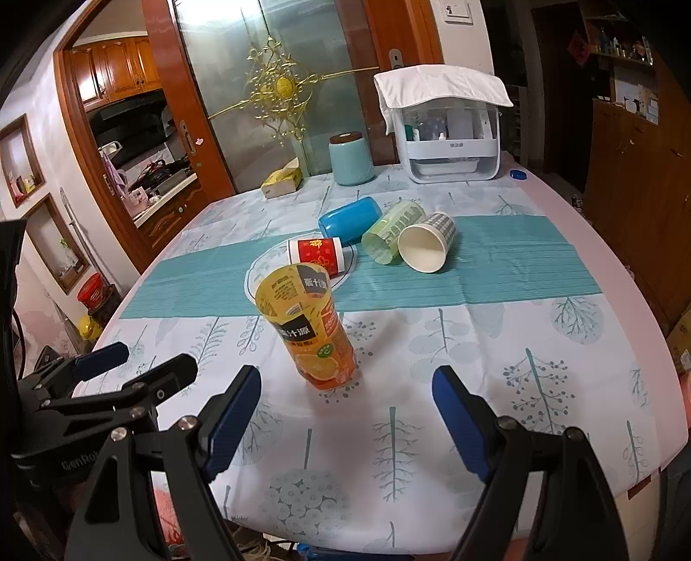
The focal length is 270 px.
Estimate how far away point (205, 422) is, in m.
0.074
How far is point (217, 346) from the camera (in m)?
0.346
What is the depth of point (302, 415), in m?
0.253
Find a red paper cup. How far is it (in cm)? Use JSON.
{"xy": [320, 256], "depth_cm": 36.5}
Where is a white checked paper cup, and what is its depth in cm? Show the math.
Pixel: (428, 248)
Opposite edges: (402, 229), (450, 250)
Span in the image = sqrt((450 - 402)^2 + (250 - 229)^2) = 52 px
Actual span: about 7.0 cm
Distance = focal length * actual span / span in the image = 270 * 7.0 / 52 = 36.3 cm
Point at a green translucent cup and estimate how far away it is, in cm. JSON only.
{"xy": [391, 231], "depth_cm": 36.5}
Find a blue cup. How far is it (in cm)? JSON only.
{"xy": [351, 219], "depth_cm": 42.4}
